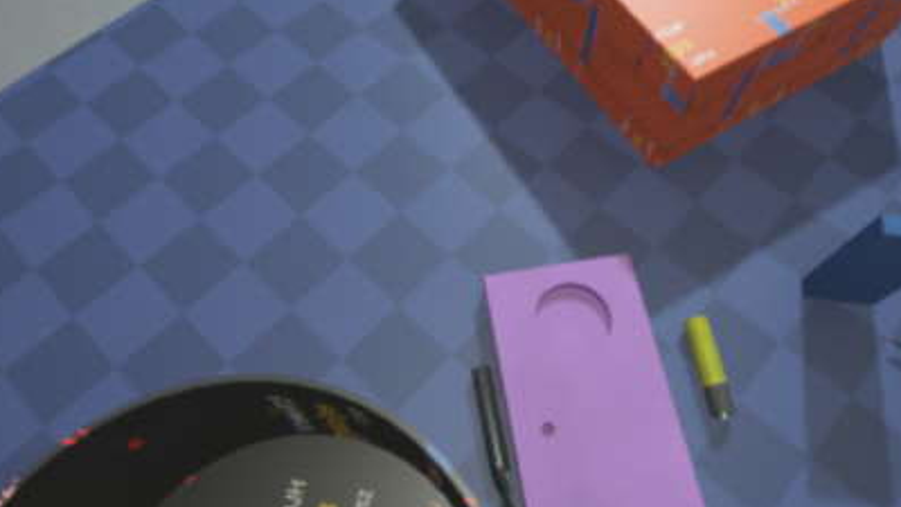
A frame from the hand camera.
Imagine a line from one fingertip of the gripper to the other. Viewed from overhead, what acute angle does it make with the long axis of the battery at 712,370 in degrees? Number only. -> 81
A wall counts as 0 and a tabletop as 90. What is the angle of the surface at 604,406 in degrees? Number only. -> 90
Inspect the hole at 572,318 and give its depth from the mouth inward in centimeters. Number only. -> 0.5
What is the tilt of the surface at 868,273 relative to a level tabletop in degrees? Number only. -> 90
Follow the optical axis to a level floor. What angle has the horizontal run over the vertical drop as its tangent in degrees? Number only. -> 26
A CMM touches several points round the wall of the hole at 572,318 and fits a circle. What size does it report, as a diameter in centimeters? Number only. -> 3.5
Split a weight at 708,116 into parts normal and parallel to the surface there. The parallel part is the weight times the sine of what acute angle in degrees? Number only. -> 90
